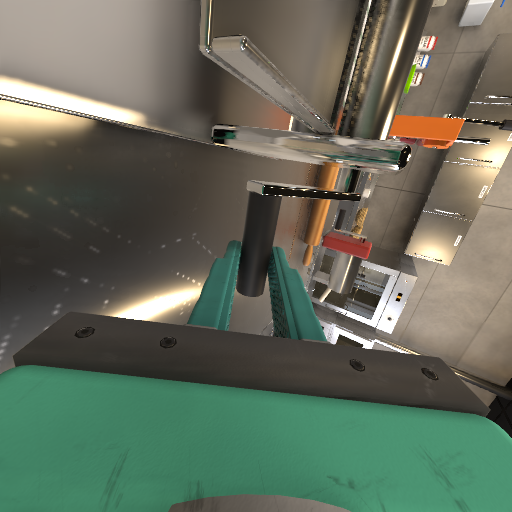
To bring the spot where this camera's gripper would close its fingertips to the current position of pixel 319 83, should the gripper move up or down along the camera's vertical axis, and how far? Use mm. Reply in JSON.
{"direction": "up", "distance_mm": 114}

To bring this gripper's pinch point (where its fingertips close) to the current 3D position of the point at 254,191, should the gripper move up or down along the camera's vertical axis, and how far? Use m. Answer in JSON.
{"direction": "up", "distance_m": 0.047}

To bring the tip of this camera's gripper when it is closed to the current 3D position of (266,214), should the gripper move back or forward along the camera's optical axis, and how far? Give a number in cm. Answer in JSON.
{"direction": "back", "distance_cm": 3.9}

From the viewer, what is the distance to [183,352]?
6.6 cm

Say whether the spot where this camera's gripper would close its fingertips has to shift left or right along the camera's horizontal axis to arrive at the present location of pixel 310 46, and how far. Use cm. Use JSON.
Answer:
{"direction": "right", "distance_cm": 3.1}

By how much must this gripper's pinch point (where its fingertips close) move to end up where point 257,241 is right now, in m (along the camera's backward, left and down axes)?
(0.031, -0.002, -0.011)

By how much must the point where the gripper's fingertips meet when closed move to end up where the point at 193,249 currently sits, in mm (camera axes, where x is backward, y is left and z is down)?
(-75, 76, -8)

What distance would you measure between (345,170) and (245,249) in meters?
0.126

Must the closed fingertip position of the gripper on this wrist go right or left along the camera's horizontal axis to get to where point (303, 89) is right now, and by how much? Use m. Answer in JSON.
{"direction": "right", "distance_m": 0.029}

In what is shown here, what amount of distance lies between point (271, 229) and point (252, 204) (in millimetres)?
24

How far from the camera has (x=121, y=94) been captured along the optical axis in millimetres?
152

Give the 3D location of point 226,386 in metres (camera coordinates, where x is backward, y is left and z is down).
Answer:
(-0.061, 0.008, 0.034)

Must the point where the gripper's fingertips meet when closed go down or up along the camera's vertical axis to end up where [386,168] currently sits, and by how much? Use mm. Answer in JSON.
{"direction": "up", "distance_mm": 64}

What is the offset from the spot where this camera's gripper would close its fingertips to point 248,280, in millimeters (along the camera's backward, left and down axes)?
(18, 5, 20)

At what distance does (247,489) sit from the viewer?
40mm

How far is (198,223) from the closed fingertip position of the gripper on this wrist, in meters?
0.103

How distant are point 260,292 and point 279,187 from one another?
0.290 feet

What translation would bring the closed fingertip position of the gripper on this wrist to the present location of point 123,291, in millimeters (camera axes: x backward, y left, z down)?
(-6, 123, 33)

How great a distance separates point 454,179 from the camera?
6.728 feet

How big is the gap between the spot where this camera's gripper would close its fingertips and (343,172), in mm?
118
